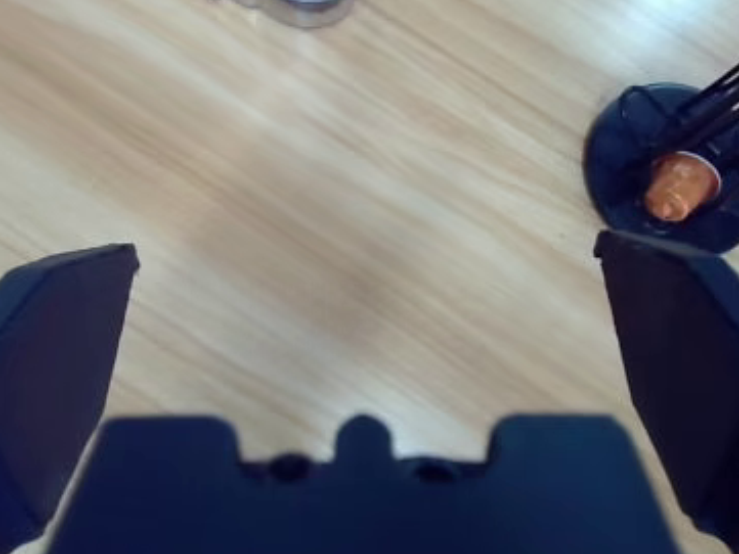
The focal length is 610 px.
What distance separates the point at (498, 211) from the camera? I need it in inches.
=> Roughly 13.8 in.
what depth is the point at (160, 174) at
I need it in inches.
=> Roughly 13.1 in.
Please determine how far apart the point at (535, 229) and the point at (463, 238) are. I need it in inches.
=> Roughly 1.7 in.
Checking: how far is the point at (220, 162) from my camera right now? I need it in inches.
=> Roughly 13.3 in.
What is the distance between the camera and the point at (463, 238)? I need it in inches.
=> Roughly 13.6 in.
